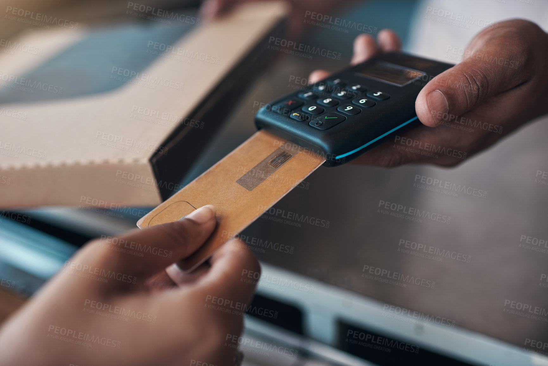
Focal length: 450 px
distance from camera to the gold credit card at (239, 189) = 158 mm
